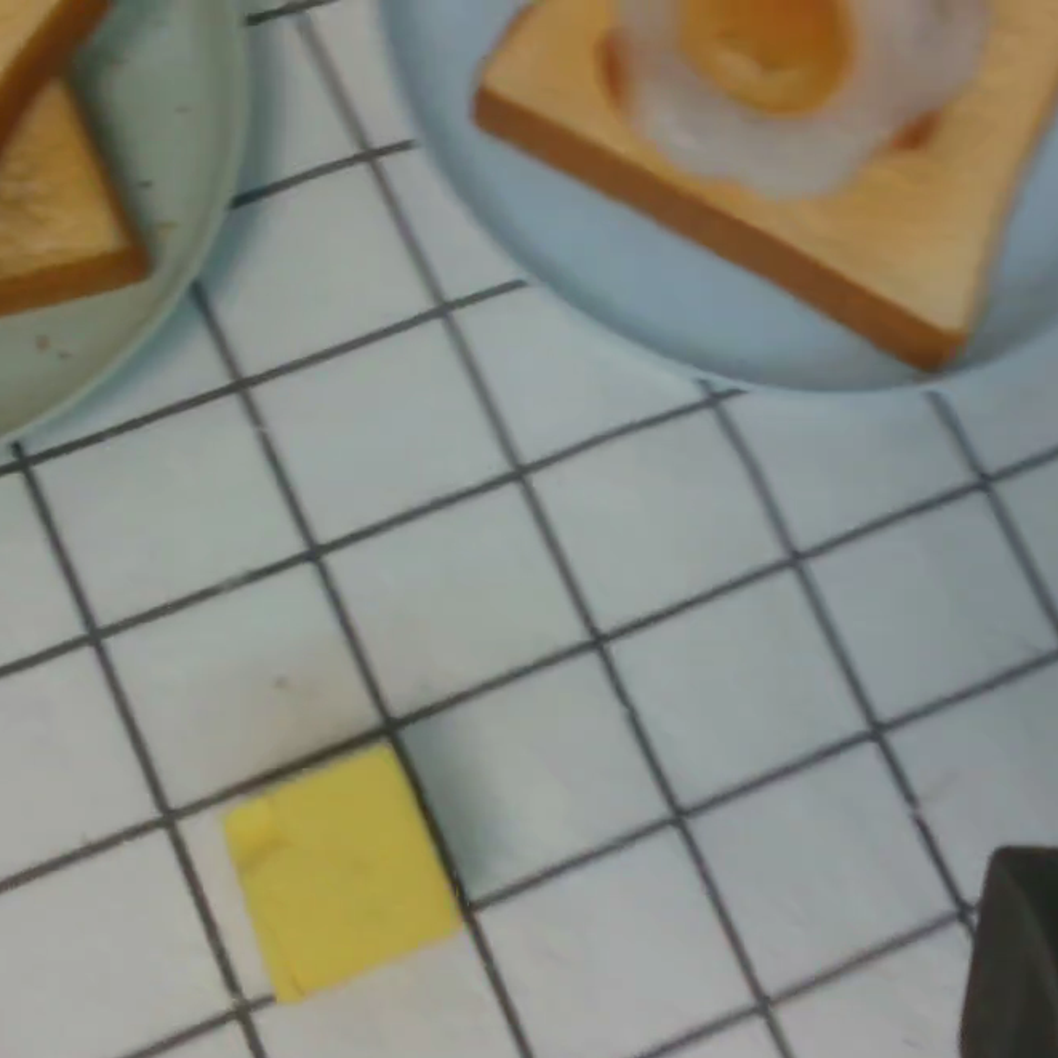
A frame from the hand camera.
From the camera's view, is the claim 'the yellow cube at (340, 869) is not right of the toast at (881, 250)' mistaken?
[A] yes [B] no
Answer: [B] no
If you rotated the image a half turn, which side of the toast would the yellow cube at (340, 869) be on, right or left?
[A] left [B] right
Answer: [B] right
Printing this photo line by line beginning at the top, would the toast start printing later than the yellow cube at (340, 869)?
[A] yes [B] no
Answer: [B] no
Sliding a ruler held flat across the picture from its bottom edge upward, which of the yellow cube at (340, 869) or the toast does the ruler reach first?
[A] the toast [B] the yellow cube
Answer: [B] the yellow cube
